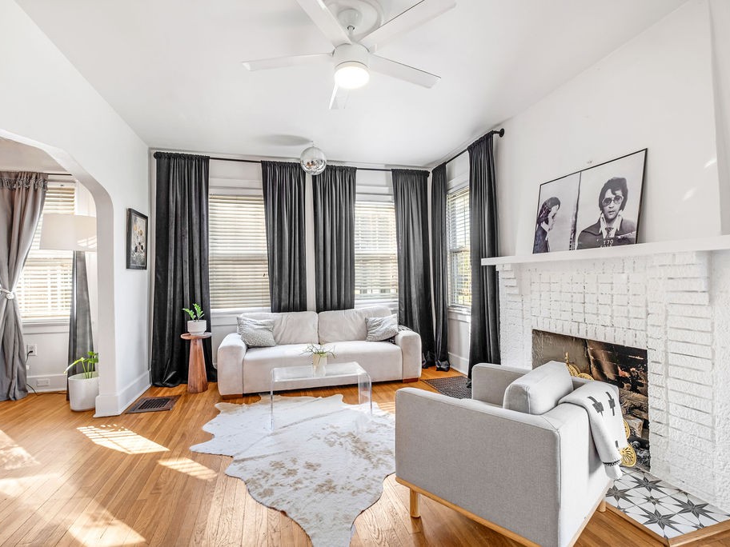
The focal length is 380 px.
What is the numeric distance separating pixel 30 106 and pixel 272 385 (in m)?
2.39

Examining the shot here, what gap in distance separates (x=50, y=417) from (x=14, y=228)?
6.51 feet

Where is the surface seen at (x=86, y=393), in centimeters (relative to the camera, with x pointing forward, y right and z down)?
(345, -253, 110)

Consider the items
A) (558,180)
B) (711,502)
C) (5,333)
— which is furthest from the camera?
(5,333)

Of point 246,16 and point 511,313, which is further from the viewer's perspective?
point 511,313

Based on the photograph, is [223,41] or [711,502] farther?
[223,41]

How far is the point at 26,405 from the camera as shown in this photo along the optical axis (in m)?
3.62

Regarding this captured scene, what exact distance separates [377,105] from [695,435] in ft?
10.3

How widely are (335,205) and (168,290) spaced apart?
2.21 m

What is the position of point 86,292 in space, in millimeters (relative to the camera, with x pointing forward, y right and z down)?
(4071, -2987, 202)

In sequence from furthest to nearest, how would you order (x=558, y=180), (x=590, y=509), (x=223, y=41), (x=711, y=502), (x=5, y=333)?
(x=5, y=333)
(x=558, y=180)
(x=223, y=41)
(x=711, y=502)
(x=590, y=509)

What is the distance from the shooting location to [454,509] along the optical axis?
1.65 metres

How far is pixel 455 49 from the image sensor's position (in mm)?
2507

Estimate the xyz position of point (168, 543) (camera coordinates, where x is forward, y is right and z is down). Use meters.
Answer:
(1.74, -0.90, 1.24)

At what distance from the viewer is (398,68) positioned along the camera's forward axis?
7.37 ft

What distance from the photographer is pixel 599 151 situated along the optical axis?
108 inches

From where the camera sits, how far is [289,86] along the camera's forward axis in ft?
9.74

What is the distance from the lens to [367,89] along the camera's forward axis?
303 cm

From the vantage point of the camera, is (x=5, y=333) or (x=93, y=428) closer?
(x=93, y=428)

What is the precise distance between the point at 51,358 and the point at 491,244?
480 cm

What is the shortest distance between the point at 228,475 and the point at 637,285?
9.22 feet

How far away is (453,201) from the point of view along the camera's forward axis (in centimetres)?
486

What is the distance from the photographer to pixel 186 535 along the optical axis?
5.90ft
